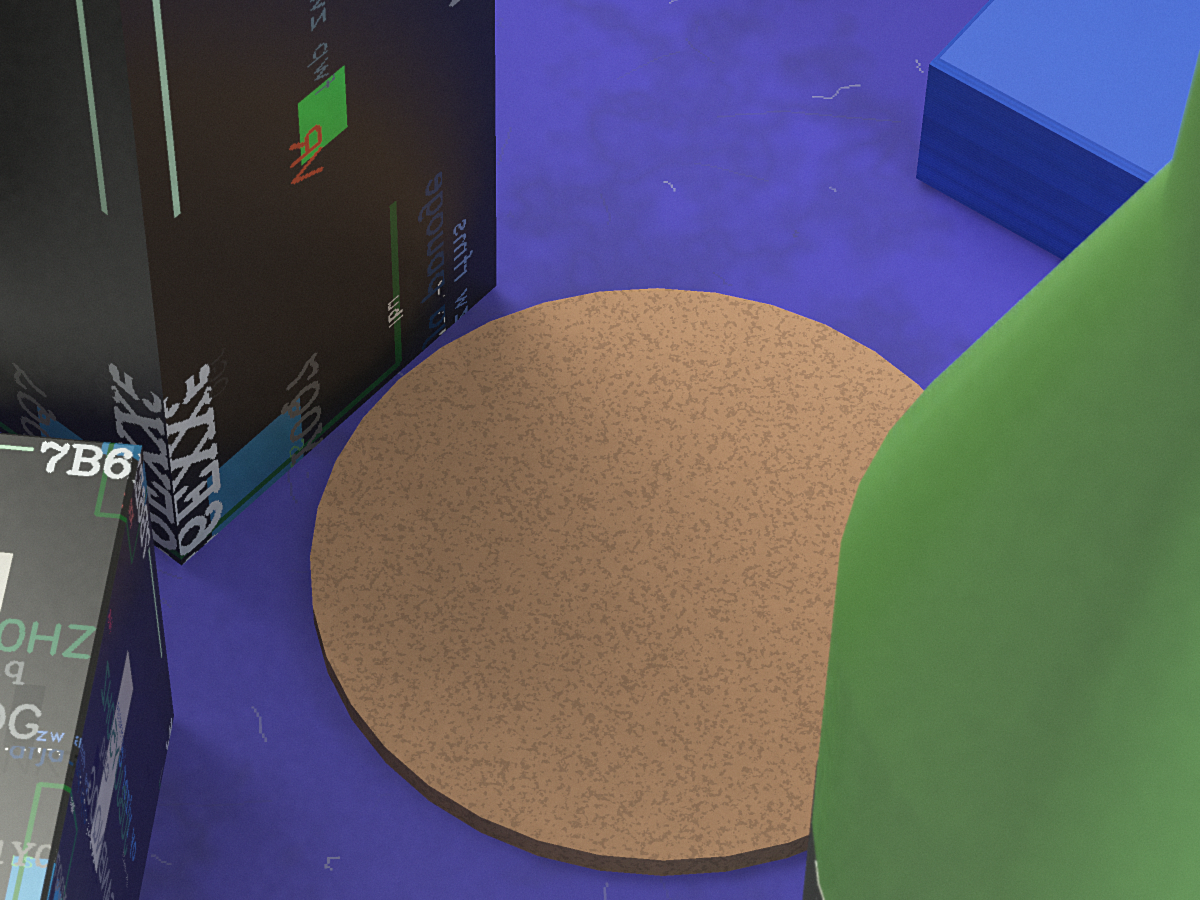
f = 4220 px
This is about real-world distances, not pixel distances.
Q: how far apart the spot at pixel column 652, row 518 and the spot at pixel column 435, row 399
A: That's roughly 3.8 centimetres.
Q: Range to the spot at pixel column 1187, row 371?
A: It's roughly 32.3 centimetres from the lens.
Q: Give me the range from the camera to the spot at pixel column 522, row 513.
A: It's 59.7 centimetres away.
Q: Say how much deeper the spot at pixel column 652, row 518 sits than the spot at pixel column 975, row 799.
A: About 24.9 centimetres further away.
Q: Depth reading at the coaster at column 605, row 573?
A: Maybe 59.1 centimetres.
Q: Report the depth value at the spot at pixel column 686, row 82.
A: 65.2 centimetres.
